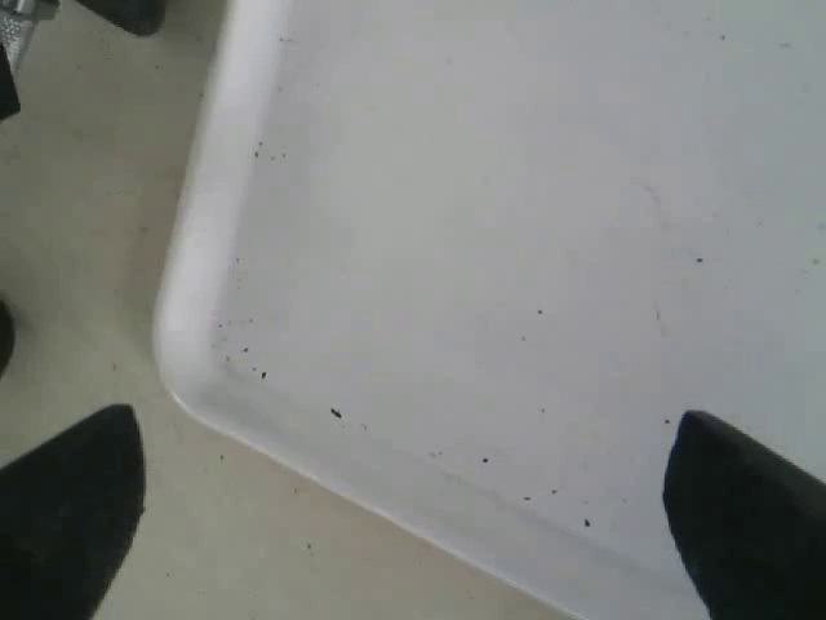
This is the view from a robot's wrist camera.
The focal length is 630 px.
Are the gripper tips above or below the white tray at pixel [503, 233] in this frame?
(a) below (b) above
(a)
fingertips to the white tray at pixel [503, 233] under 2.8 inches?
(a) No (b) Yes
(a)
